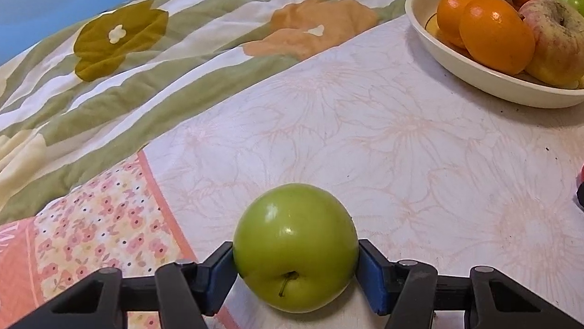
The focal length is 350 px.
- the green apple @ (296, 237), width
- 4.9 centimeters
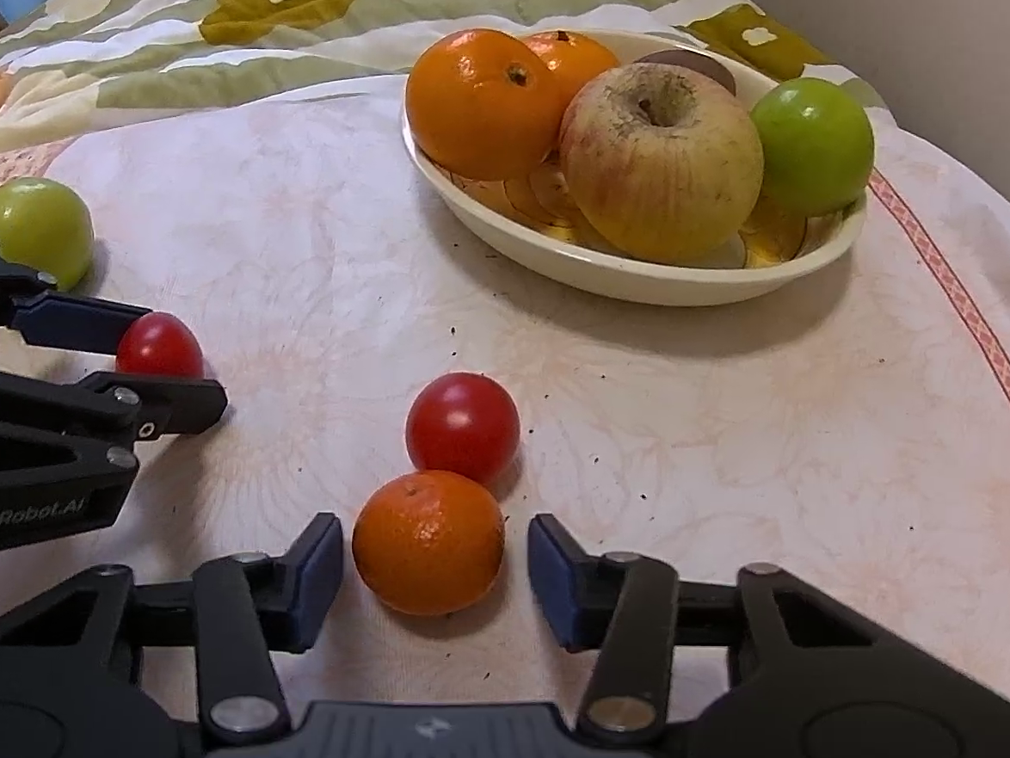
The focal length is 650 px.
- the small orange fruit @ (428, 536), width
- 3.2 centimeters
